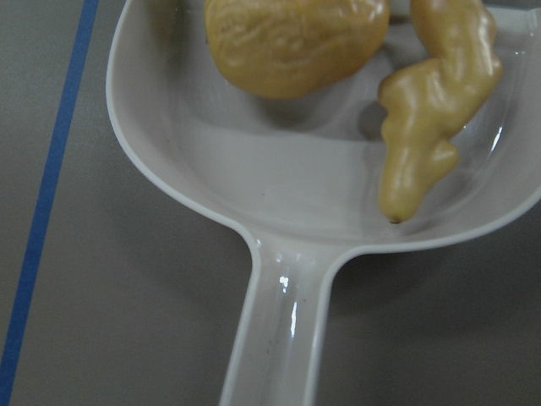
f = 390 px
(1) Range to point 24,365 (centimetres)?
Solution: Approximately 21.4cm.
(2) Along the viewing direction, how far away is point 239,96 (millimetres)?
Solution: 233mm, roughly.
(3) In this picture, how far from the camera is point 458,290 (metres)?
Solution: It's roughly 0.201m from the lens.
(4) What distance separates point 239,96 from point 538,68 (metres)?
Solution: About 0.168m apart.
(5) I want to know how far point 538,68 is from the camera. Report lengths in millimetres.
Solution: About 216mm.
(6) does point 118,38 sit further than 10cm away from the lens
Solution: yes
